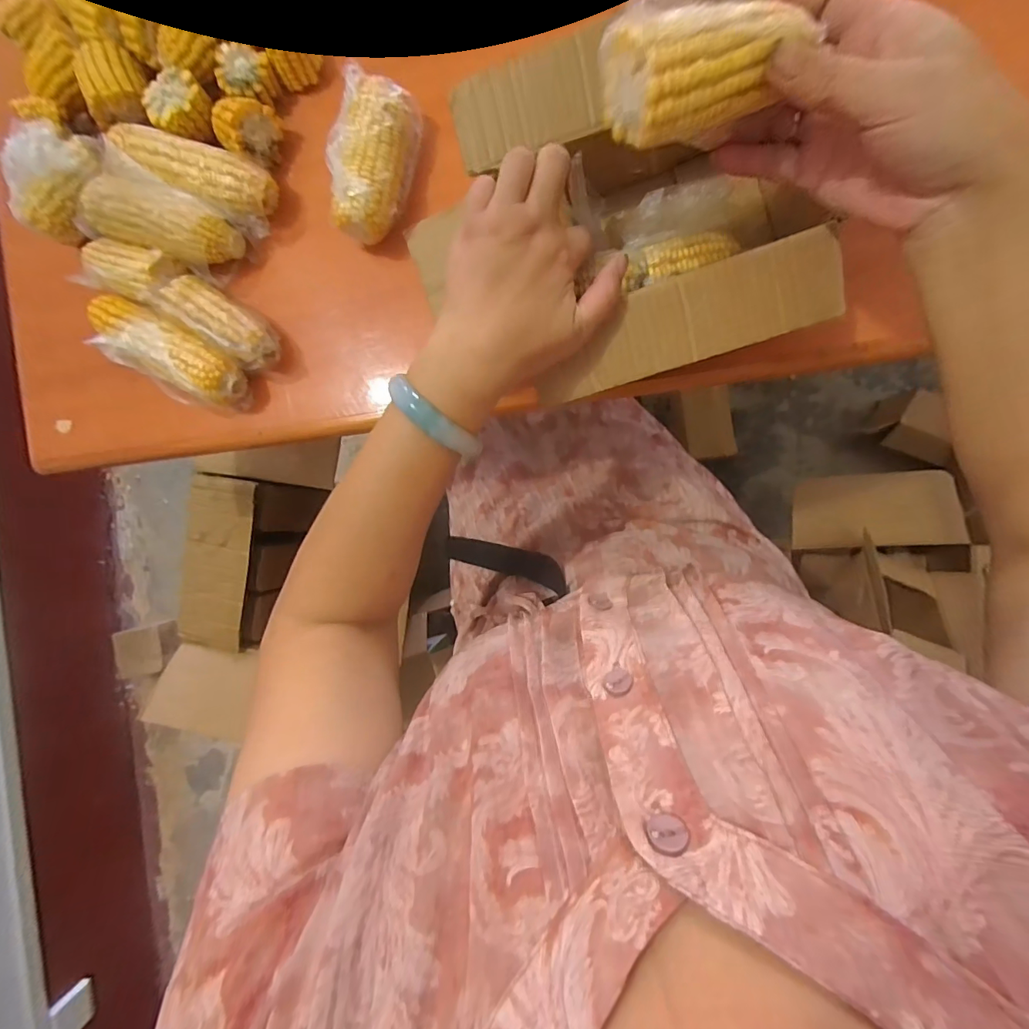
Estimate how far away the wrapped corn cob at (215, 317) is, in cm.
41.4
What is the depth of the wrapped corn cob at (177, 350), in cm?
42.4
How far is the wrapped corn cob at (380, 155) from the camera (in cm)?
38.5
